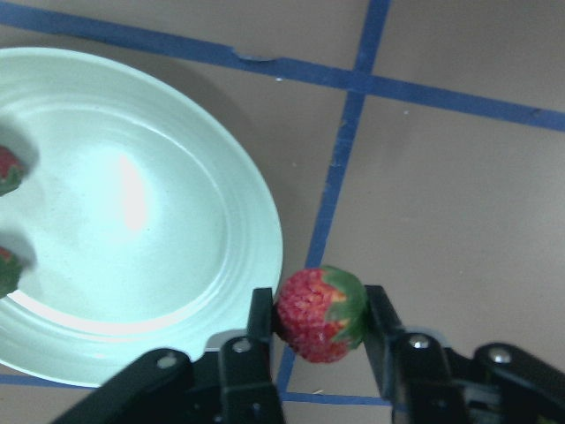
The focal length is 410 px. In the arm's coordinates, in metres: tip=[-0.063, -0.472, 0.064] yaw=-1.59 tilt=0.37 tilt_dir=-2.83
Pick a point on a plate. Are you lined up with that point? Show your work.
Plate: at (139, 220)
Where the gripper would land: (297, 216)
Offset right in the image: about -0.078 m
Offset up in the image: about 0.008 m
Image right, in the arm's axes = (cos(yaw), sin(yaw)) = (cos(-1.59), sin(-1.59)) = (-0.019, -1.000)
Image up, in the arm's axes = (-sin(yaw), cos(yaw)) = (1.000, -0.019)
Move = offset right * image right + offset up * image up = -0.078 * (-0.019, -1.000) + 0.008 * (1.000, -0.019) = (0.009, 0.078) m
Target = tip + move = (-0.063, -0.472) + (0.009, 0.078) = (-0.054, -0.394) m
Distance to move = sqrt(0.009^2 + 0.078^2) = 0.079 m
Lined up (within 0.02 m)? 0.079 >= 0.02, so no
